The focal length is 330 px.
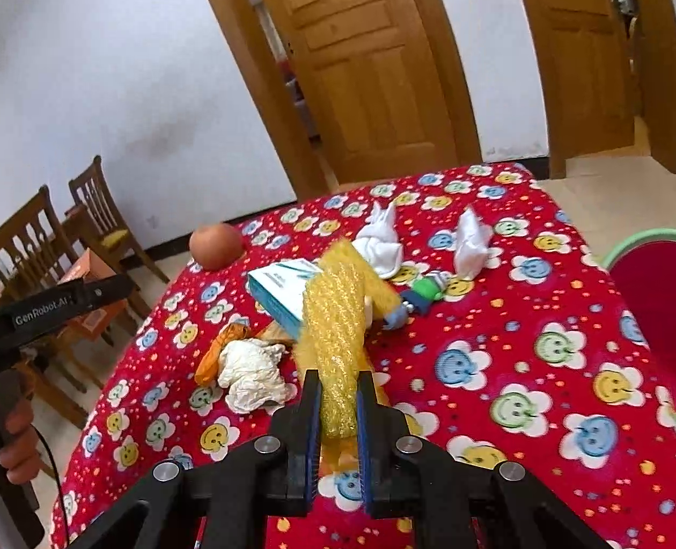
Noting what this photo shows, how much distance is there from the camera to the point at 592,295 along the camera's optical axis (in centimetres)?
20.6

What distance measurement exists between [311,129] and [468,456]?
2048mm

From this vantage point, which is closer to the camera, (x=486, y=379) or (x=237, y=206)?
(x=486, y=379)

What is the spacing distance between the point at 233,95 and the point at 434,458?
172.6 cm

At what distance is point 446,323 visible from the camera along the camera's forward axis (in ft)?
0.80

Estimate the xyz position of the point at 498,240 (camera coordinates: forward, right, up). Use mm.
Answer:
(302, 159, 36)

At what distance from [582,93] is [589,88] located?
69mm

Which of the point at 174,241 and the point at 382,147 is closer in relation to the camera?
the point at 382,147

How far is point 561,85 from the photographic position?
4.072 feet

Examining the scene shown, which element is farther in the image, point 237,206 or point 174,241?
point 174,241

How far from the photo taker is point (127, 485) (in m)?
0.20

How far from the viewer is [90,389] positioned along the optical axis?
1338mm

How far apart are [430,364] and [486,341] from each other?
0.04 m

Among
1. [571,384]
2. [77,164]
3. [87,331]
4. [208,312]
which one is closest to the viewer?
[571,384]

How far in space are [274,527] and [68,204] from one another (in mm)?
2726

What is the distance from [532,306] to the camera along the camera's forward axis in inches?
8.82

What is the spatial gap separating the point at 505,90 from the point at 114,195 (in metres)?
2.45

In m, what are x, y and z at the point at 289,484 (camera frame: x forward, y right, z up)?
(0.062, -0.011, -0.046)

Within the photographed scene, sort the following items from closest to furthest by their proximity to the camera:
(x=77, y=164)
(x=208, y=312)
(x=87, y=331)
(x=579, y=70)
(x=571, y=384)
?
(x=571, y=384) < (x=87, y=331) < (x=208, y=312) < (x=579, y=70) < (x=77, y=164)

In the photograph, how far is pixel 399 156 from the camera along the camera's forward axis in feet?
5.78

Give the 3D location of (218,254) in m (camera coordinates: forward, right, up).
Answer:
(0.444, -0.168, 0.029)

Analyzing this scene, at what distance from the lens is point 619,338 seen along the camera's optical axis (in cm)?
17.0

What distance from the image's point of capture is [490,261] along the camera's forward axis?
0.28 meters
